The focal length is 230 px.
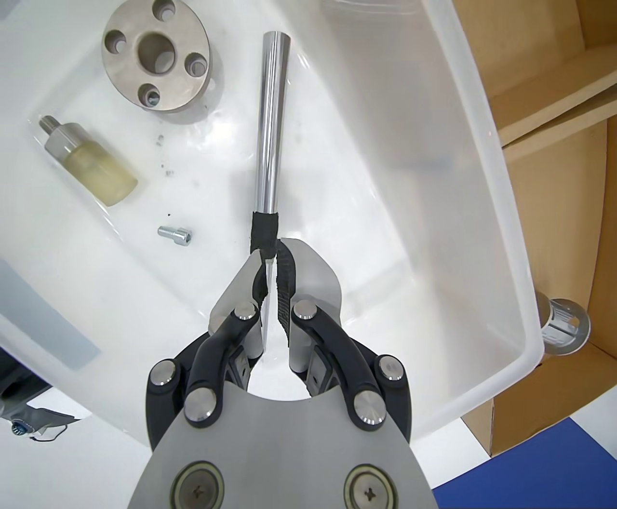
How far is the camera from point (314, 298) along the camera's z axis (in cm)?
9.6

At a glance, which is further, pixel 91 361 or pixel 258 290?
pixel 91 361

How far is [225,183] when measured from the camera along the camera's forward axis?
16.3 centimetres

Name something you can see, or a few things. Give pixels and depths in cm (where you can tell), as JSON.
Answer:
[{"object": "steel rod", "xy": [271, 120], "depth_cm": 13.3}, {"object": "clear plastic bin", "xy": [481, 145]}]

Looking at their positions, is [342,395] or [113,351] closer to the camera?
[342,395]

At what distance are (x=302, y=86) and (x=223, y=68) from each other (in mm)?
50

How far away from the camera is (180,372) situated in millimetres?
70

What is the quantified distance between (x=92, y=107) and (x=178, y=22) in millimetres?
78

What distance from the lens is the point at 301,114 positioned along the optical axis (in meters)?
0.155

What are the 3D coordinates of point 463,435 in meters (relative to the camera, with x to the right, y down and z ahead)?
(0.257, 0.288, 0.317)

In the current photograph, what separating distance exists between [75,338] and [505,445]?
0.456 metres

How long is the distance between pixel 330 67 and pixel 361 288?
172mm

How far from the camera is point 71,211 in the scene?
0.513ft

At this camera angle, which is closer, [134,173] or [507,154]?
[507,154]

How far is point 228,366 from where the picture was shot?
73 mm

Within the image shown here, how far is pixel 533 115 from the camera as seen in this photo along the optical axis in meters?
0.111

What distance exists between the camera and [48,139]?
126mm

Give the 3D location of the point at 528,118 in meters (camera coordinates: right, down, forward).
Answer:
(0.127, -0.068, 0.110)
